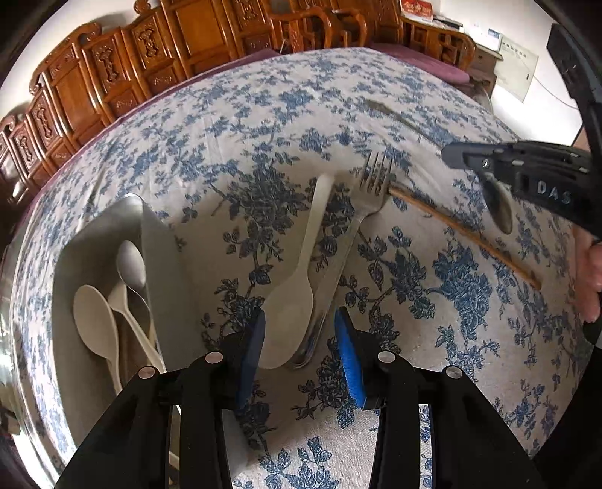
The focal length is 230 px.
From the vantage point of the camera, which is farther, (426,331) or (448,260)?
(448,260)

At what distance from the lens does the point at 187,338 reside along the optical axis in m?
0.117

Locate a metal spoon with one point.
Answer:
(499, 209)

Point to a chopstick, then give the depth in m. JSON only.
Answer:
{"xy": [467, 235], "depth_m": 0.157}

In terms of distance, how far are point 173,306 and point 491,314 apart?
0.219 m

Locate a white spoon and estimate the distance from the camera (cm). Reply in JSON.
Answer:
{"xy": [297, 286], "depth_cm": 15.1}

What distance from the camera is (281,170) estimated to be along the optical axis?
203 mm

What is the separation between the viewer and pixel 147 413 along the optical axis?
4.6 cm

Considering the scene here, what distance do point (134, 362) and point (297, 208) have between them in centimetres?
17.9

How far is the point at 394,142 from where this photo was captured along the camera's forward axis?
0.699 feet

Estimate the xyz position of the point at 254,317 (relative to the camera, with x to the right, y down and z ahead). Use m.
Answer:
(-0.022, 0.030, 0.107)

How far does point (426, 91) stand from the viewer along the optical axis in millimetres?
285

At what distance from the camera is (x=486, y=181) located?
115mm

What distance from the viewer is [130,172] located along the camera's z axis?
243 millimetres

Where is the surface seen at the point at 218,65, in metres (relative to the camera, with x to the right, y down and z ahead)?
(-0.385, -0.896, 0.761)

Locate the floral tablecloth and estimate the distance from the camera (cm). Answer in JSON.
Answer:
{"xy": [433, 357], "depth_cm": 12.1}

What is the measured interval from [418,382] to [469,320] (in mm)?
97

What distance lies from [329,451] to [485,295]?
15.5cm

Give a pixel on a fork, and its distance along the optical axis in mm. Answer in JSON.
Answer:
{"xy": [350, 241], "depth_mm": 164}

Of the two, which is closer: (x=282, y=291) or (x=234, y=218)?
(x=282, y=291)

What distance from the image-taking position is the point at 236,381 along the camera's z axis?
0.227ft

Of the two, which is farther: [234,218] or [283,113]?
[283,113]

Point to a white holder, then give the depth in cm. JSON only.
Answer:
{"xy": [158, 263], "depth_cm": 12.3}
